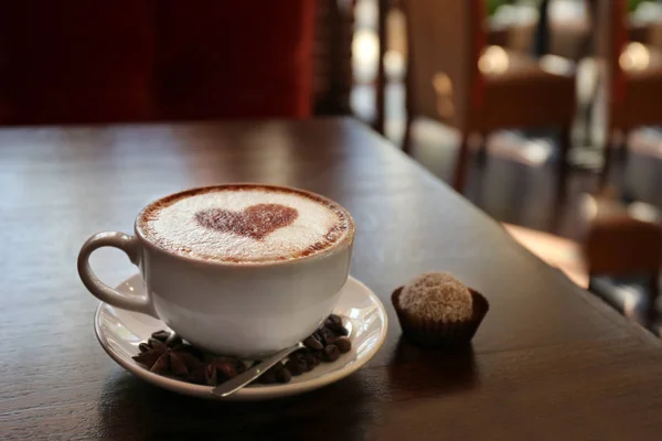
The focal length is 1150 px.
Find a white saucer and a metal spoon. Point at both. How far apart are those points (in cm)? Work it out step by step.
White saucer: pixel (142, 327), depth ≈ 58.3 cm
Metal spoon: pixel (252, 373), depth ≈ 52.8 cm
Gap in the image plane ≈ 6.1 cm
Depth gap = 58.3 − 52.8 = 5.5 cm
Total distance = √(gap in the image plane² + depth gap²) = √(6.1² + 5.5²) = 8.2 cm
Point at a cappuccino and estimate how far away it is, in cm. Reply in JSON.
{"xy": [244, 224], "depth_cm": 56.4}
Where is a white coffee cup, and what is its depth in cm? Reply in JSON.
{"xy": [226, 292], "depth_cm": 52.4}
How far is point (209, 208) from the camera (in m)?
0.581
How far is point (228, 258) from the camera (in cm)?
52.8
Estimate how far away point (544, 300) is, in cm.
64.5
